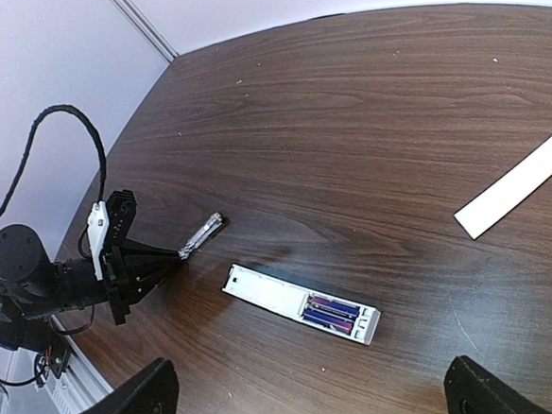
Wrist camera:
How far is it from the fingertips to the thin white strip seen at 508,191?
About 9.9in.

